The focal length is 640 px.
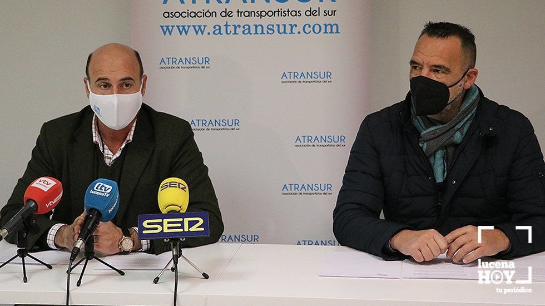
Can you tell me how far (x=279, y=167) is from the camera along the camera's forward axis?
3.94m

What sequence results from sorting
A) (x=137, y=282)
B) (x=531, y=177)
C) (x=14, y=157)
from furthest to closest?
1. (x=14, y=157)
2. (x=531, y=177)
3. (x=137, y=282)

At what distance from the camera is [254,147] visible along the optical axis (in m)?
3.94

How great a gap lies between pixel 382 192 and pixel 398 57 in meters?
1.78

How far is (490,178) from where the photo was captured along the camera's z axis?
2715 millimetres

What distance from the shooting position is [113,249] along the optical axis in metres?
2.40

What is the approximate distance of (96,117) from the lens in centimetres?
297

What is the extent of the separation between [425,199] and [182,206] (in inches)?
45.7

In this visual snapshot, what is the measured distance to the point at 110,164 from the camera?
288cm

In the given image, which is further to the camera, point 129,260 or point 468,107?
point 468,107

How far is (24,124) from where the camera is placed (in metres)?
4.57

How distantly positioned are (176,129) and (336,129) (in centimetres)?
125

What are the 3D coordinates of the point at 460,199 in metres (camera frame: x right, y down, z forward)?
(0.81, 0.20, 2.74)

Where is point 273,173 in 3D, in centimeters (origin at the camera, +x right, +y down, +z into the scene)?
(1, 13, 395)

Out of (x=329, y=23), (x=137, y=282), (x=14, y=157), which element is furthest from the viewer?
(x=14, y=157)

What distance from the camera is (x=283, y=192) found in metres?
3.95

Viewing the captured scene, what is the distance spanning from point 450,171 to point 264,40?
5.31 feet

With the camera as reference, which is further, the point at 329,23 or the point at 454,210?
the point at 329,23

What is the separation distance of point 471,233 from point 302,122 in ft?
5.88

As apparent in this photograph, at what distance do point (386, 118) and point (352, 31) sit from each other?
108 cm

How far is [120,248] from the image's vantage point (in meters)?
2.42

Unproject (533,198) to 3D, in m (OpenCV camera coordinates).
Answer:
(1.07, 0.19, 2.61)
